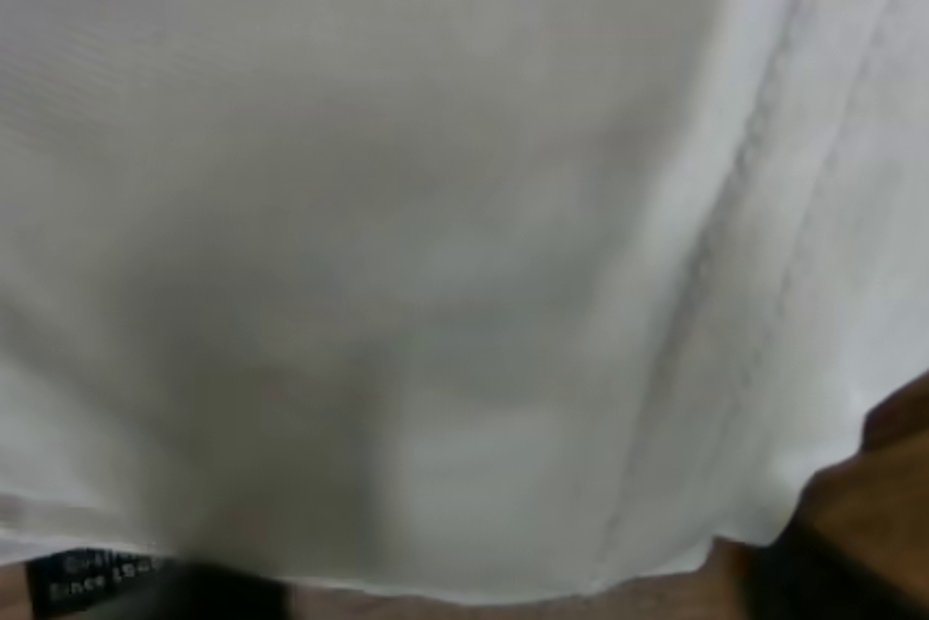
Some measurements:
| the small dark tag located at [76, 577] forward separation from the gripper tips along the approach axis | 0.7 centimetres |
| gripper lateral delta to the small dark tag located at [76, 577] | left by 7.1 centimetres |
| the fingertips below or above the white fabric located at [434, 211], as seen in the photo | below |
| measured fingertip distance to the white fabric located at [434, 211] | 4.9 centimetres |
